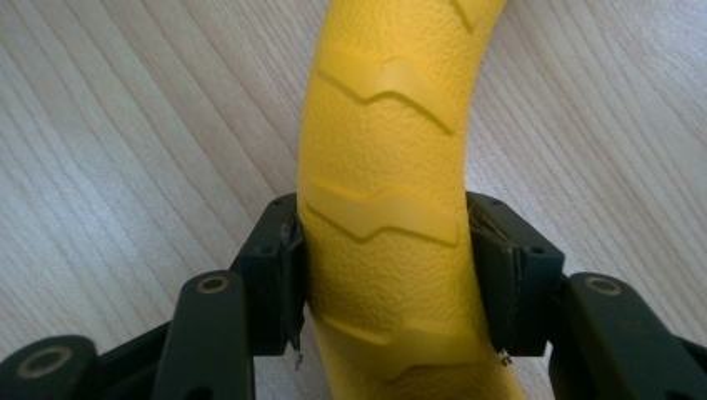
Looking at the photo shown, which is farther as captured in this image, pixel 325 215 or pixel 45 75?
pixel 45 75

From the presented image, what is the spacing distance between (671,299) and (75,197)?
0.612 feet

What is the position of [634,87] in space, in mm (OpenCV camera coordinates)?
(88, -35, 112)

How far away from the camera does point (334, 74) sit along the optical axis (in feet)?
0.217

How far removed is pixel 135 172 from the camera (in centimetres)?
11.2

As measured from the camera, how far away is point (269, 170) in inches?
4.38

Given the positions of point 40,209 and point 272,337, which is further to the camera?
point 40,209

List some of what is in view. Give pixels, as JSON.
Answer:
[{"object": "yellow ring", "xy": [387, 207]}]

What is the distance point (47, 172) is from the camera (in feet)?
0.369

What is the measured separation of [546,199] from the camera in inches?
4.37

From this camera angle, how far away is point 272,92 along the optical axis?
0.369ft

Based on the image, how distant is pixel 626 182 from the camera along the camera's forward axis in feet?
0.364

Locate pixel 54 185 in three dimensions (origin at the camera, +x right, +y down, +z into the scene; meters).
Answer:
(-0.093, -0.005, 0.112)

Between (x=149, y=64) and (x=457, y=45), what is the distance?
97 mm

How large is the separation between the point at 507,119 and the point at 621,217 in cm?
4.6

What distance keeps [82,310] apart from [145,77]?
7.5 centimetres

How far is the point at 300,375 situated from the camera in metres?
0.109

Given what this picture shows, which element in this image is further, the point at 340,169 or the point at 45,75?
the point at 45,75
